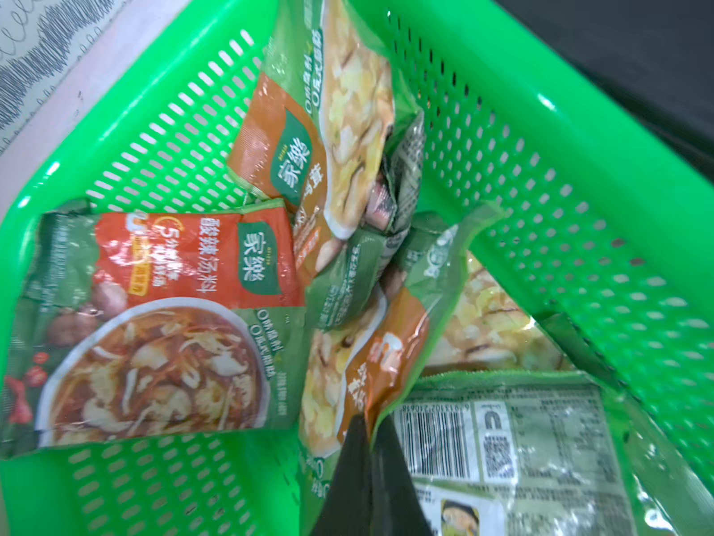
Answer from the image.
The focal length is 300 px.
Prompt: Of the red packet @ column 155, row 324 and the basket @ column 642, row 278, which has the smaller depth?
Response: Pretty sure it's the basket.

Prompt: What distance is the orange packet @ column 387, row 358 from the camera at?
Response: 8.7 cm.

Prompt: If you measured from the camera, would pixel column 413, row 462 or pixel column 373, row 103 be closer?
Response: Closer: pixel column 373, row 103

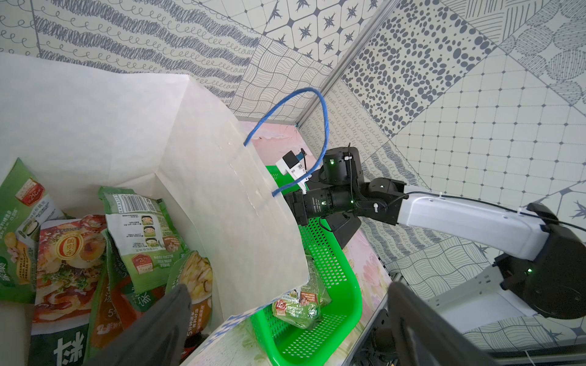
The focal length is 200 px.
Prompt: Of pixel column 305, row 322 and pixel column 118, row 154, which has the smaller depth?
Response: Pretty sure it's pixel column 118, row 154.

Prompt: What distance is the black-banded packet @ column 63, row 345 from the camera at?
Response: 21.9 cm.

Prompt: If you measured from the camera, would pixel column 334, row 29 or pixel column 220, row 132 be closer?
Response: Closer: pixel column 220, row 132

